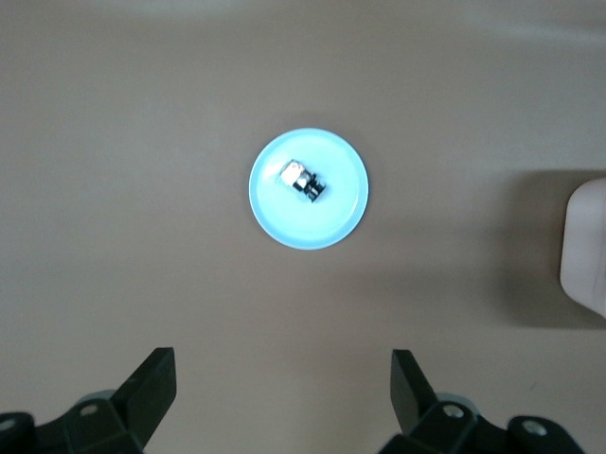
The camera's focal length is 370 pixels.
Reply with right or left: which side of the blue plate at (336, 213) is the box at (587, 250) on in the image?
right

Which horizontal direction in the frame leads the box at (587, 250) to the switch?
left

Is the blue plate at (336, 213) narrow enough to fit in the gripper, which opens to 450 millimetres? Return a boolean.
true

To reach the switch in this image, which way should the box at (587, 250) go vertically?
up

